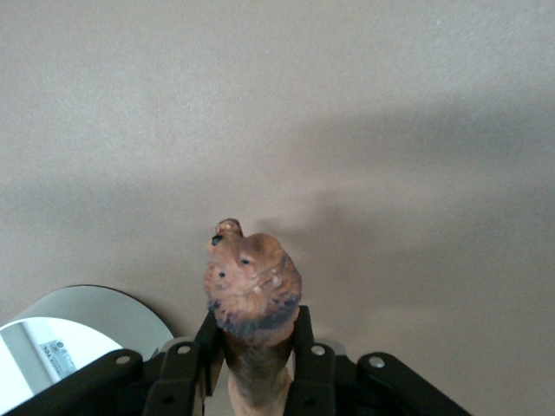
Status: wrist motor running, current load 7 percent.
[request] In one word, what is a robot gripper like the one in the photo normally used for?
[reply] Grasping
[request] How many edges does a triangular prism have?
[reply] Nine edges
[request] how much further is the point at (467,395) than the point at (213,133) from the cam
Use meters.
[reply] Approx. 0.031 m.
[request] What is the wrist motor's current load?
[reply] The wrist motor's current load is 7 percent.
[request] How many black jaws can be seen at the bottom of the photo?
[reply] Two jaws
[request] How far is it from the lion statue at pixel (254,286) over to the point at (467,395), in meters?
[reply] Approx. 0.197 m.
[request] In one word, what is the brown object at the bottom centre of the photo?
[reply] Figurine
